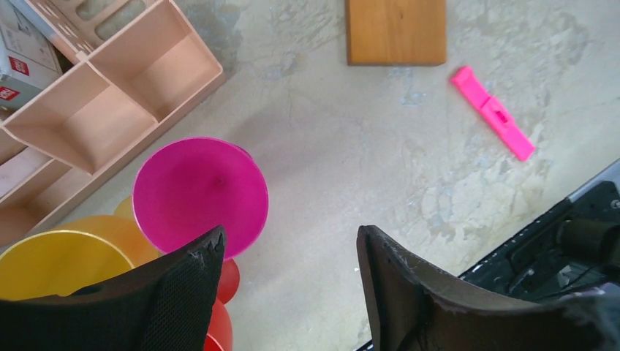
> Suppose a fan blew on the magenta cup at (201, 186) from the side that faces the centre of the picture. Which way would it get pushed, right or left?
left
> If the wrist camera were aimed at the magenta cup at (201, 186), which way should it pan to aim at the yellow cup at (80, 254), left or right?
left
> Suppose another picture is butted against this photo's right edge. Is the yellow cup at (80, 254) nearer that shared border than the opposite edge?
no
